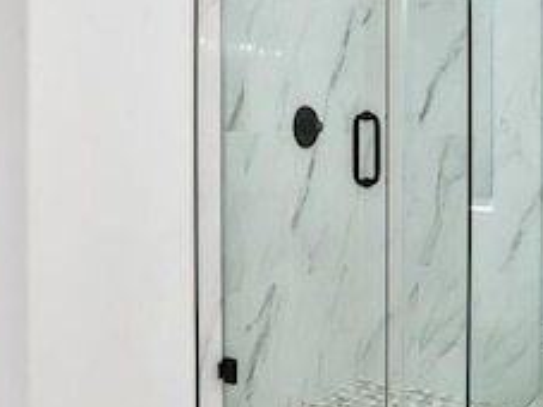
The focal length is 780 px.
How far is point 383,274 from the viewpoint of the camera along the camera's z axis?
308cm

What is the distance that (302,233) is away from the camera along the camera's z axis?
303 centimetres

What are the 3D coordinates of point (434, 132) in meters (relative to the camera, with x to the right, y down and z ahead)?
(0.52, -0.23, 2.46)

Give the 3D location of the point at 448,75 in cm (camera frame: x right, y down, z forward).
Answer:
(55, -40, 239)

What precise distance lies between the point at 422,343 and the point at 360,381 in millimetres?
623

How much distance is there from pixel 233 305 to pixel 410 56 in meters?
1.13

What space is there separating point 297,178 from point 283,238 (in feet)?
0.77

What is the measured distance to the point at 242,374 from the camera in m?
2.95

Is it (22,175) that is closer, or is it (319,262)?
(22,175)

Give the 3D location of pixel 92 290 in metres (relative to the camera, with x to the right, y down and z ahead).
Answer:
(-0.54, 0.26, 2.44)

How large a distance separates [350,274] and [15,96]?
151 cm

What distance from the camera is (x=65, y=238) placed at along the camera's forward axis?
234 cm

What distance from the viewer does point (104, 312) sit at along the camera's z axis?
2486 mm

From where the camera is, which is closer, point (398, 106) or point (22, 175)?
point (22, 175)

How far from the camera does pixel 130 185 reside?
100 inches

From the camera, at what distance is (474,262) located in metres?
2.46

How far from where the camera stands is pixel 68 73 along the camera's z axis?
2.31m

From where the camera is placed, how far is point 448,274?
2465mm

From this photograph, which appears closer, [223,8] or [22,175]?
[22,175]

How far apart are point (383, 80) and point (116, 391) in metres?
1.55

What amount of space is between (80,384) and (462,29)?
158cm
